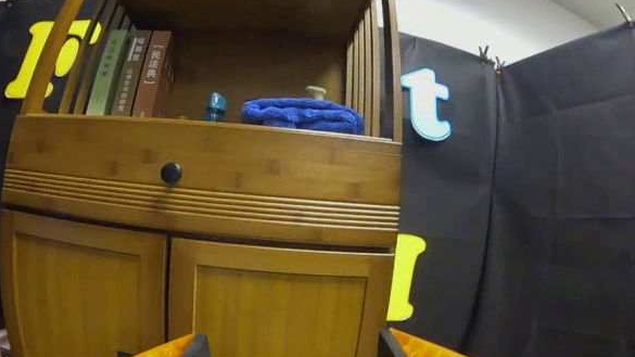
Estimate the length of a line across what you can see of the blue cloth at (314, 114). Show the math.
Actual size: about 17.1 cm
Endpoints: (243, 107), (363, 119)
Size in the image = sqrt((363 - 243)^2 + (119 - 107)^2) = 121 px
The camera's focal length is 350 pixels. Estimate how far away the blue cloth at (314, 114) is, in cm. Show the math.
Depth = focal length * actual size / size in the image = 350 * 17.1 / 121 = 49.5 cm
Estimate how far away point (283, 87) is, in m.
0.793
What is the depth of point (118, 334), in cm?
38.0
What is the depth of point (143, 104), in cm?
57.9
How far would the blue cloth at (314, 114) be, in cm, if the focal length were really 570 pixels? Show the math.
Depth = focal length * actual size / size in the image = 570 * 17.1 / 121 = 80.6 cm
